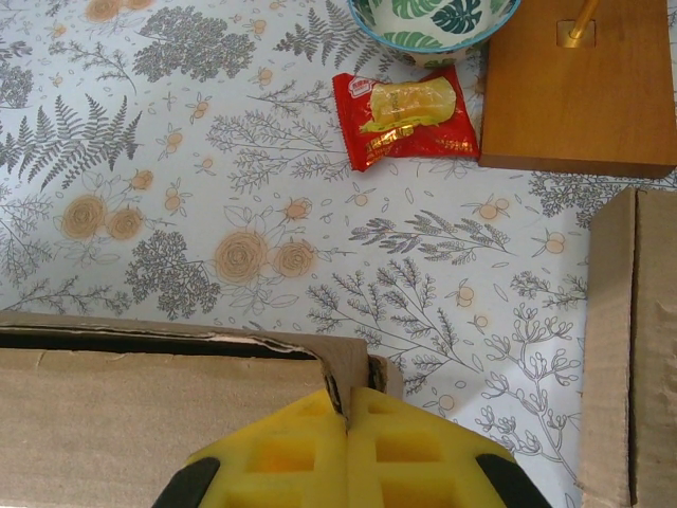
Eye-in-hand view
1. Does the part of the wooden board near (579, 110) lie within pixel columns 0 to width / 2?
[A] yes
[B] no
[B]
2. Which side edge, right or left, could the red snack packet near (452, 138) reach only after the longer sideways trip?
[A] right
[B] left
[B]
